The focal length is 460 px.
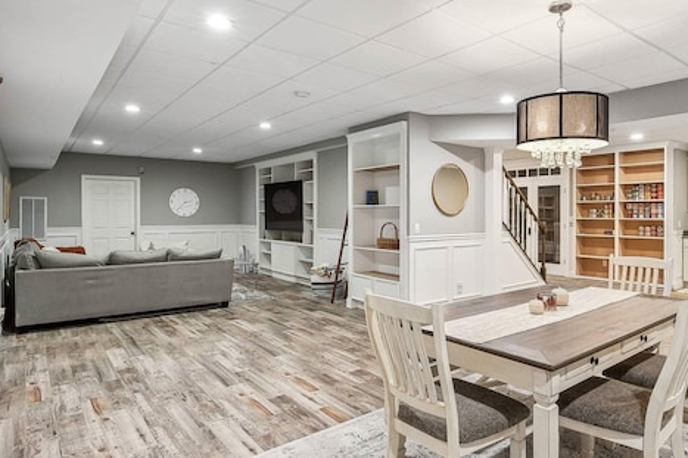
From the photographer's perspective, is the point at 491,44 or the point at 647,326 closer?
the point at 647,326

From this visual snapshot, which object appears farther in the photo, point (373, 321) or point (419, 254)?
point (419, 254)

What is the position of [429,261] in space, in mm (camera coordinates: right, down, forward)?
(1051, 388, 5571)

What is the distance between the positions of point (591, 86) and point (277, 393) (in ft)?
12.3

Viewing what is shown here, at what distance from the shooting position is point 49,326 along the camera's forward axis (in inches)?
224

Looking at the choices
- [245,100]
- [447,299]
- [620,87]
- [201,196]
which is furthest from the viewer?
[201,196]

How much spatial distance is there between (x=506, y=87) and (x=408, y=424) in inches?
127

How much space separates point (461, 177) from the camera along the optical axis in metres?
5.82

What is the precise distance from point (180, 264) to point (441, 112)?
3.78 m

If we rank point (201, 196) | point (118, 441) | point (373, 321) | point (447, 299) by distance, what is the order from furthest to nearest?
point (201, 196) > point (447, 299) > point (118, 441) > point (373, 321)

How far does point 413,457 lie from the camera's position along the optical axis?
2.54m

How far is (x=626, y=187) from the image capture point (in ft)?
24.6

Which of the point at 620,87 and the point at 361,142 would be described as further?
the point at 361,142

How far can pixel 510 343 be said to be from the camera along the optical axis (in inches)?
81.6

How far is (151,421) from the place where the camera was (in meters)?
3.15

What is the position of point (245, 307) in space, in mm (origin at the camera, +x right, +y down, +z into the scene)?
(-1329, 1060, 6629)

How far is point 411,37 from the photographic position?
299 centimetres

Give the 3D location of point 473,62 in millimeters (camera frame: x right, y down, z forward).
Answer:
(1012, -1297, 3446)

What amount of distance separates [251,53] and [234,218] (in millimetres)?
8125

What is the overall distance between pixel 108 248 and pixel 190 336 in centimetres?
590

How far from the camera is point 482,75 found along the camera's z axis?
378 centimetres

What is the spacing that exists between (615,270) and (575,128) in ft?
7.91

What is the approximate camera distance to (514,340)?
212 cm
